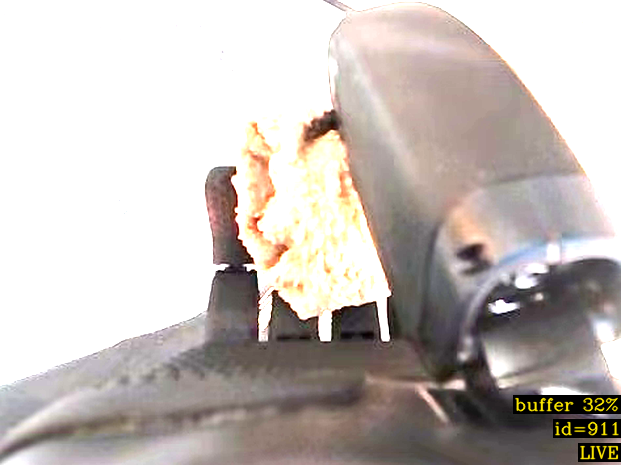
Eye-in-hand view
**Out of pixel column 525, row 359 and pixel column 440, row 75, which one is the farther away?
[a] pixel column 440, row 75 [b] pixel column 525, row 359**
[a] pixel column 440, row 75

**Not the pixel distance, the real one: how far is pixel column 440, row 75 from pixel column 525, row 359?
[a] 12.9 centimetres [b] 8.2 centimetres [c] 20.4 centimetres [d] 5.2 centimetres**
[d] 5.2 centimetres

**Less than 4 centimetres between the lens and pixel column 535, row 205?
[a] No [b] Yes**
[a] No

